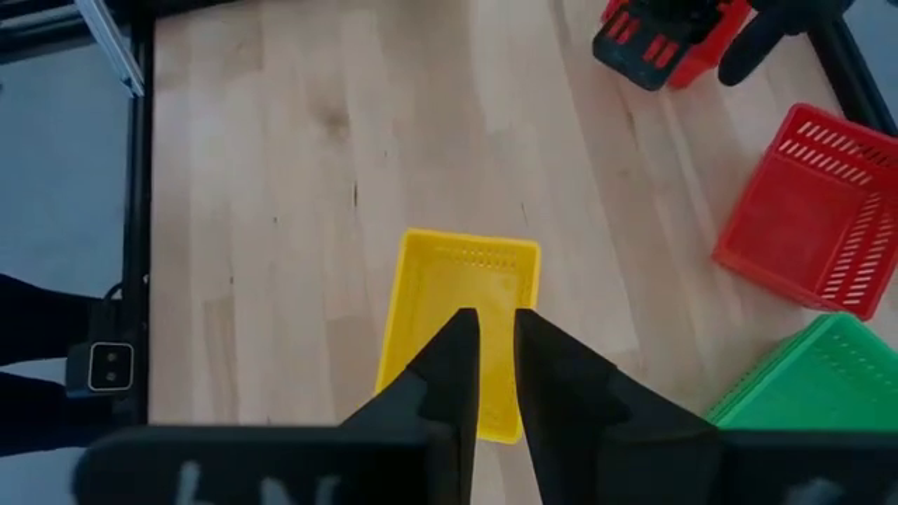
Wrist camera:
Give me the fingertip distance to the green basket at (x=813, y=372). Report lengths in millimetres. Roughly is fine. Tell me briefly. -> About 397 mm.
